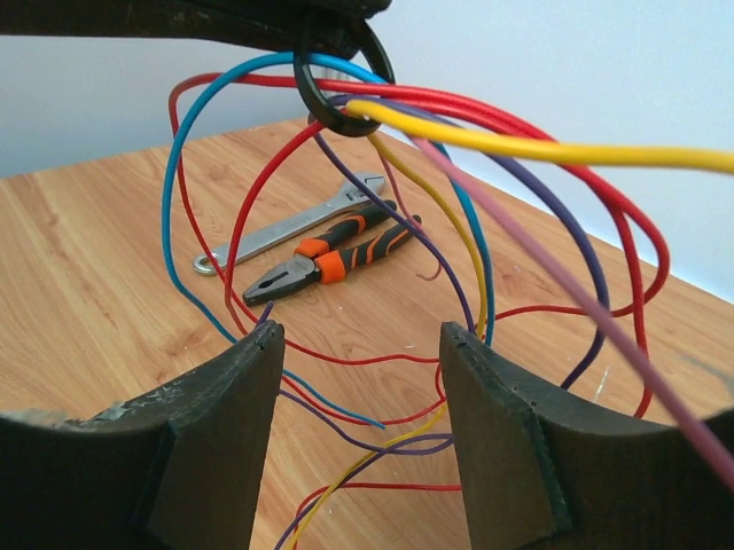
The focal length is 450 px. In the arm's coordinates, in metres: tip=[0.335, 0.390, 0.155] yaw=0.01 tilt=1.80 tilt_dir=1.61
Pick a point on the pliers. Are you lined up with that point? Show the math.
Pliers: pixel (317, 260)
Where the gripper would land if lowered vertically: (322, 524)
Gap right in the image ≈ -0.021 m
Gap up in the image ≈ 0.200 m
Image right, in the arm's axes = (cos(yaw), sin(yaw)) = (cos(0.01), sin(0.01)) = (1.000, 0.010)
Image up, in the arm's axes = (-sin(yaw), cos(yaw)) = (-0.010, 1.000)
Move = gap right × image right + gap up × image up = -0.021 × (1.000, 0.010) + 0.200 × (-0.010, 1.000) = (-0.023, 0.200) m
Target = tip + move = (0.335, 0.390) + (-0.023, 0.200) = (0.312, 0.590) m
Distance to move = √((-0.023)² + 0.200²) = 0.201 m
Lined up (within 0.02 m)? 0.201 ≥ 0.02, so no
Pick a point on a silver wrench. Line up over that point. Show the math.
Silver wrench: pixel (350, 197)
Where the gripper would land if lowered vertically: (322, 524)
Gap right in the image ≈ 0.004 m
Gap up in the image ≈ 0.329 m
Image right, in the arm's axes = (cos(yaw), sin(yaw)) = (cos(0.01), sin(0.01)) = (1.000, 0.010)
Image up, in the arm's axes = (-sin(yaw), cos(yaw)) = (-0.010, 1.000)
Move = gap right × image right + gap up × image up = 0.004 × (1.000, 0.010) + 0.329 × (-0.010, 1.000) = (0.001, 0.329) m
Target = tip + move = (0.335, 0.390) + (0.001, 0.329) = (0.336, 0.719) m
Distance to move = √(0.001² + 0.329²) = 0.329 m
Lined up already (within 0.02 m)? 0.329 ≥ 0.02, so no
